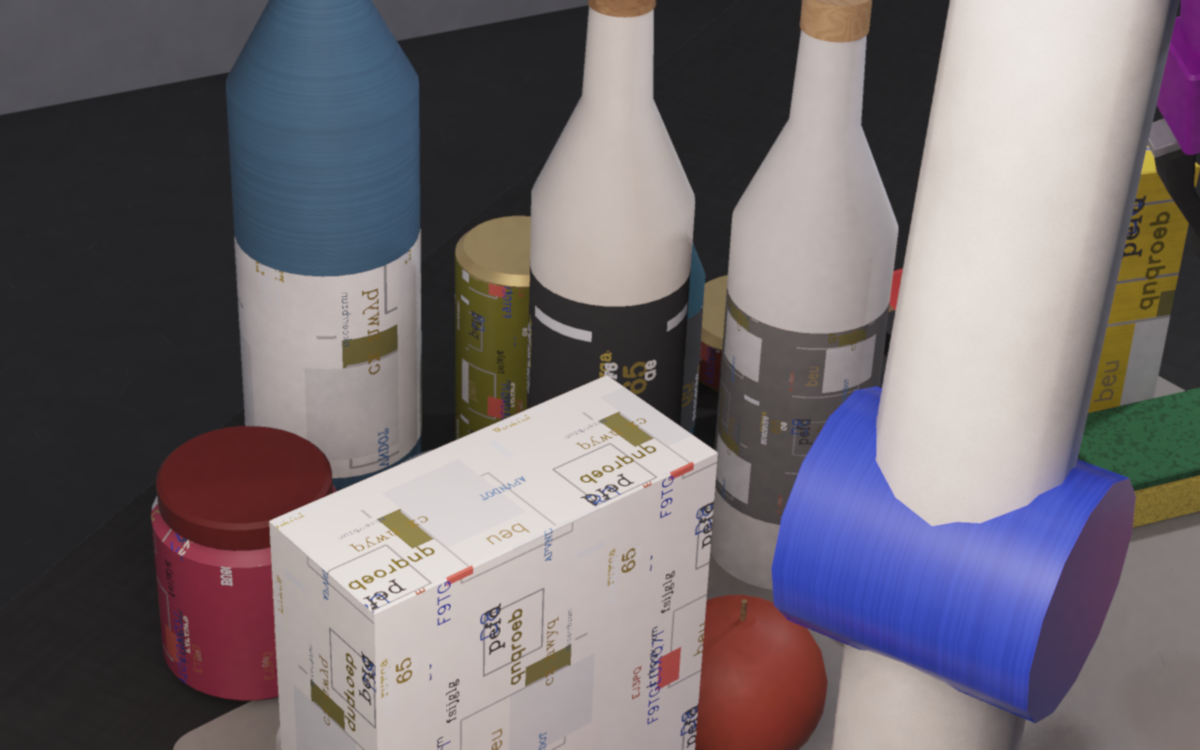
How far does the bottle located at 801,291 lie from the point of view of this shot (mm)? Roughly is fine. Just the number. 1062
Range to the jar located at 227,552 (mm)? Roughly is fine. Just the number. 1028
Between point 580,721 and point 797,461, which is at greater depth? point 797,461
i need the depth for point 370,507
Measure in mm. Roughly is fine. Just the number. 854
